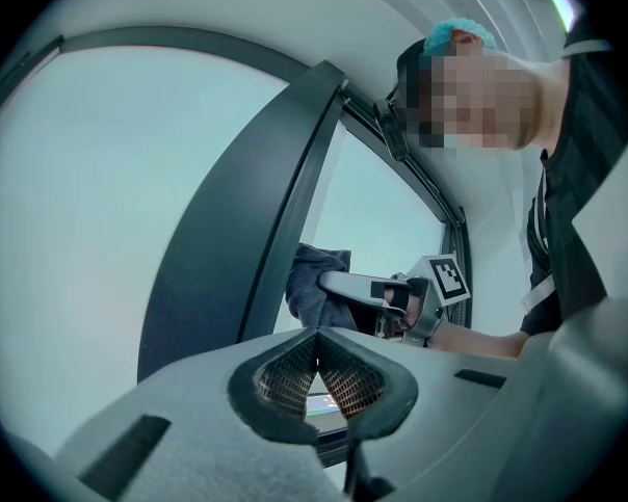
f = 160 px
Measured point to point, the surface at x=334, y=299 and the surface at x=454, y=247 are 838 millimeters apart.
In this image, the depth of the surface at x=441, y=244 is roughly 687 millimeters.
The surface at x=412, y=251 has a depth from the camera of 564 millimeters.
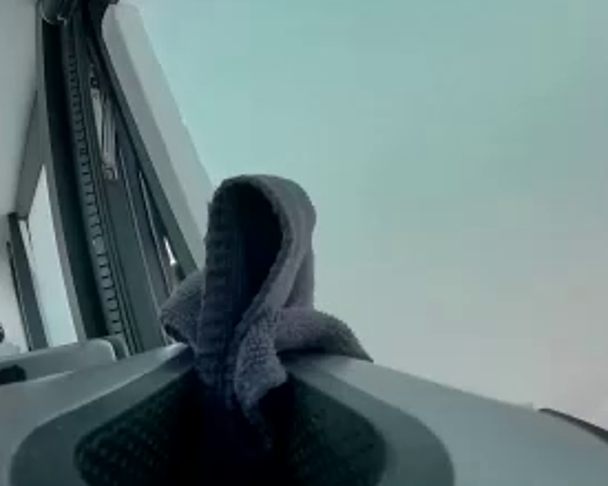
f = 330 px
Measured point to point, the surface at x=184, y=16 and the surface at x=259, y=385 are 455 millimeters apart.
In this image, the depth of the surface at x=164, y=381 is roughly 82 millimeters.
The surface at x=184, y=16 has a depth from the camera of 359 millimeters.
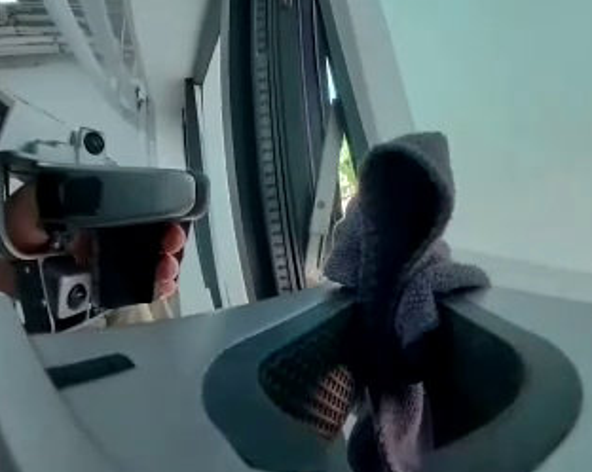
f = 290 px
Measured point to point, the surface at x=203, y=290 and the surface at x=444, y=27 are 2840 millimeters apart.
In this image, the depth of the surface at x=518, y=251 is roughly 259 millimeters.
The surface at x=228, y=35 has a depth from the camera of 345 millimeters.
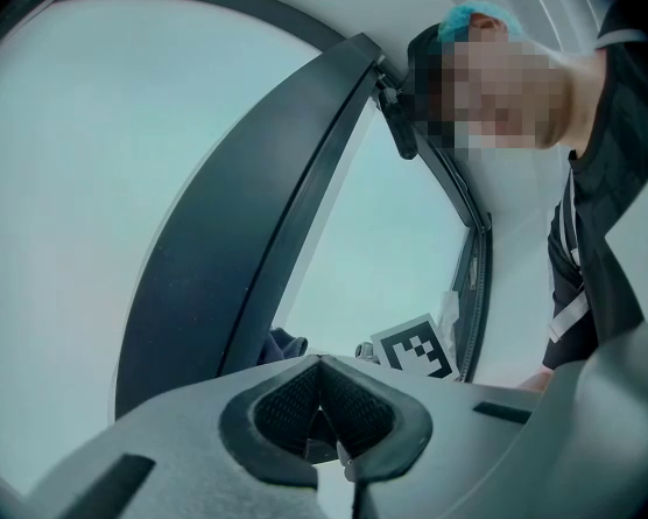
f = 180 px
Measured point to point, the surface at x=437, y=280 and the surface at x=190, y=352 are 779 millimeters apart.
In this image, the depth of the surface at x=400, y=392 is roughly 60 millimeters.
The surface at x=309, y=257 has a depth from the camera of 382 millimeters.
